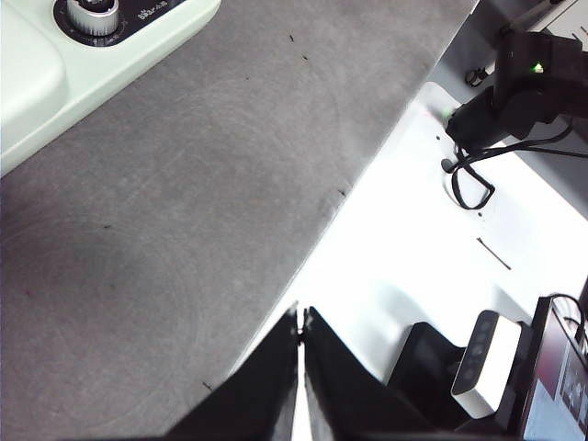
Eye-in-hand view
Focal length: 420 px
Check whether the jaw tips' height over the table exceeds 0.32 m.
no
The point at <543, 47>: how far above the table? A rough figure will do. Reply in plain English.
Its height is 0.14 m.
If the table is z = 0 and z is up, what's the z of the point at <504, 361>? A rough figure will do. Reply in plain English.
It's 0.11 m up.
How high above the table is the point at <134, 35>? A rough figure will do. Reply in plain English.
Its height is 0.06 m.
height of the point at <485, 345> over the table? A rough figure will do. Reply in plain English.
Its height is 0.10 m.
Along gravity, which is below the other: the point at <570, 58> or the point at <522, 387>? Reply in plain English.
It's the point at <522, 387>.
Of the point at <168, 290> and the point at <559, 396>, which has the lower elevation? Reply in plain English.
The point at <168, 290> is lower.
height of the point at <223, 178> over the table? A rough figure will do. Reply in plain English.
Its height is 0.00 m.
